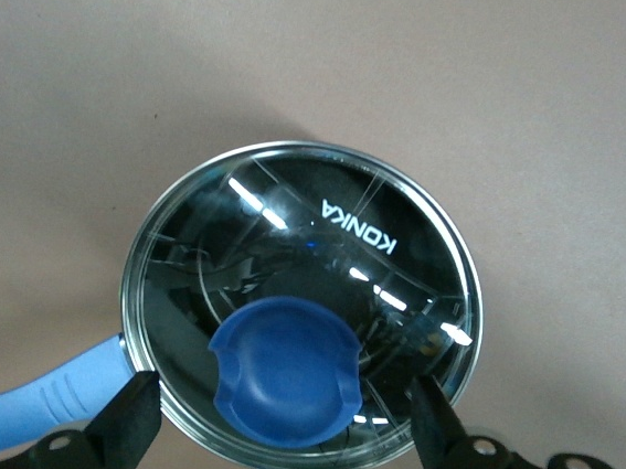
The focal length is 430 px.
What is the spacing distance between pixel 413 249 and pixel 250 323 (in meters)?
0.085

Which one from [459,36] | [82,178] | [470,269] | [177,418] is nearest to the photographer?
[470,269]

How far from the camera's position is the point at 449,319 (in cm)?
20.1

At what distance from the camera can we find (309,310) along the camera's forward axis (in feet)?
0.543

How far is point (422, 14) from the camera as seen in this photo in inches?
9.76

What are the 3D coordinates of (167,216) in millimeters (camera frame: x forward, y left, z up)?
(195, 66, 8)

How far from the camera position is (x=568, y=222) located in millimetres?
269

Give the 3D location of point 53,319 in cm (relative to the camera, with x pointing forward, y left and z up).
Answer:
(30.5, 18.6, -6.1)

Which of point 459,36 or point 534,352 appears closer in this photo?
point 459,36

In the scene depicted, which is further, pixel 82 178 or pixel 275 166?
pixel 82 178

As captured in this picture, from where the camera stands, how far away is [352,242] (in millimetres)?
205

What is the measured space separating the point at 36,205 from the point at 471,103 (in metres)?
0.290

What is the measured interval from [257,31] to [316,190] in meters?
0.120

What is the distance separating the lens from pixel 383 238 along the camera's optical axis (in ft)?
0.663

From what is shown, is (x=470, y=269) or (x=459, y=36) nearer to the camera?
(x=470, y=269)

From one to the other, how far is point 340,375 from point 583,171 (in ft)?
0.686

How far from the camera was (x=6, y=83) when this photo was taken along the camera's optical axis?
270mm

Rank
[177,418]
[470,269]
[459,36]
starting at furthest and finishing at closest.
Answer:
[459,36] > [177,418] > [470,269]

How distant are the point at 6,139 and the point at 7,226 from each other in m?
0.059

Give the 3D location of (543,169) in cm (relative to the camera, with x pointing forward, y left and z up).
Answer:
(26.3, -14.3, 4.0)

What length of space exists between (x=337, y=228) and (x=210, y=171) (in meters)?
0.064

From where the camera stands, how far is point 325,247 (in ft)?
0.679

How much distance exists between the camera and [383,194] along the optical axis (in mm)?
195
